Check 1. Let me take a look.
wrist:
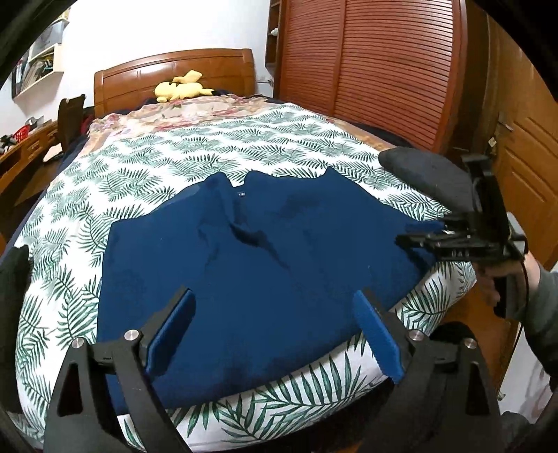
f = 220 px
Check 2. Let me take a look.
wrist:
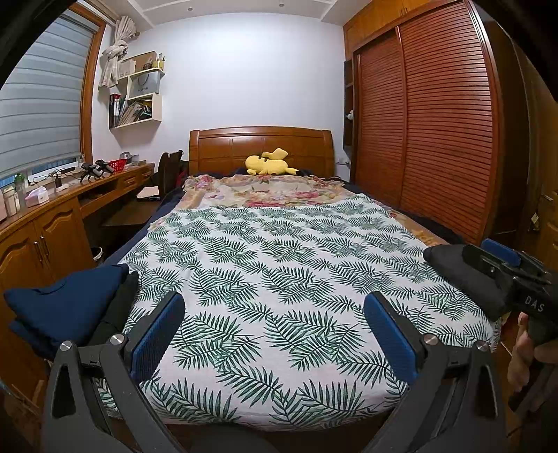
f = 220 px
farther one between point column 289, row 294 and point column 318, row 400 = point column 289, row 294
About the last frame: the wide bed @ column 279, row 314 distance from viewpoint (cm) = 45.1
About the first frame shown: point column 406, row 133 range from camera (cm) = 72.6
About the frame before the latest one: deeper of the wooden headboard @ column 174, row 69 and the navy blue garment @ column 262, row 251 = wooden headboard
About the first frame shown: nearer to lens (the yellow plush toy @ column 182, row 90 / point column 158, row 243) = point column 158, row 243
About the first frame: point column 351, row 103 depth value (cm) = 92.3
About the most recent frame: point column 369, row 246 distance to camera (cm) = 74.9
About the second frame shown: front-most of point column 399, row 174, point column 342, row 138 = point column 399, row 174
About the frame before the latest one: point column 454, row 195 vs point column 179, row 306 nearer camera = point column 179, row 306
